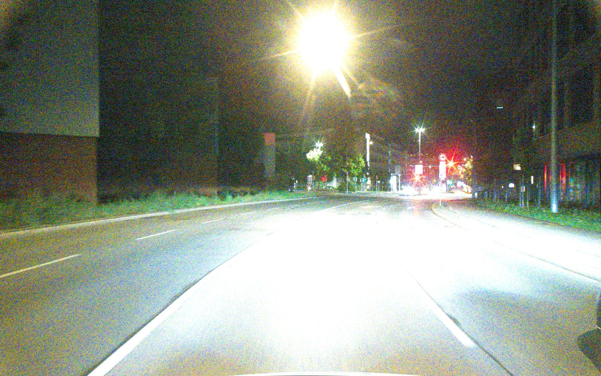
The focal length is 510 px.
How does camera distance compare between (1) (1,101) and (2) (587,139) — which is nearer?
(1) (1,101)

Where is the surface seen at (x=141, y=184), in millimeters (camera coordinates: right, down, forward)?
(-14456, -80, 44654)

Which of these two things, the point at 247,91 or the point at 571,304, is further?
the point at 247,91

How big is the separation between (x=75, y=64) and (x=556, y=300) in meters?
26.4

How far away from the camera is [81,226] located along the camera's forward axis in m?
16.8

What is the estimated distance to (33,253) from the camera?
1073 cm

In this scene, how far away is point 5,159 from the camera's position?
2488cm

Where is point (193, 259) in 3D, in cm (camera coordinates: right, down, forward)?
(-230, 146, 1040)

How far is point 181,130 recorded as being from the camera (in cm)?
3527

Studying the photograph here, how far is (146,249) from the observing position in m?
11.7

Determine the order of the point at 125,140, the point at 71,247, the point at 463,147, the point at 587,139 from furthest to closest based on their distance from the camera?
the point at 463,147 > the point at 125,140 > the point at 587,139 > the point at 71,247

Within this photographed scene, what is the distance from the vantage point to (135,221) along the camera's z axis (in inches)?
798

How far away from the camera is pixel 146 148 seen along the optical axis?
120 feet

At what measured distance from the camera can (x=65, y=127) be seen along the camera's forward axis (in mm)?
26527

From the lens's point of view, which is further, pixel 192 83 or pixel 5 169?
pixel 192 83

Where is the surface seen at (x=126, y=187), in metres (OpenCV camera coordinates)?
(-15.46, 0.19, 43.75)

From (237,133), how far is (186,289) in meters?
51.2

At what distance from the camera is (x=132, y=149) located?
36082 mm

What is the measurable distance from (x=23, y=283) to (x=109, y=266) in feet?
5.70

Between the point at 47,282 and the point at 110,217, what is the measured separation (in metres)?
12.5

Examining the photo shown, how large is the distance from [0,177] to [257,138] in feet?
114

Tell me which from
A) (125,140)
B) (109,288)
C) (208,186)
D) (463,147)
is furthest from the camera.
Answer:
(208,186)

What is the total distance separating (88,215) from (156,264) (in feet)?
34.3
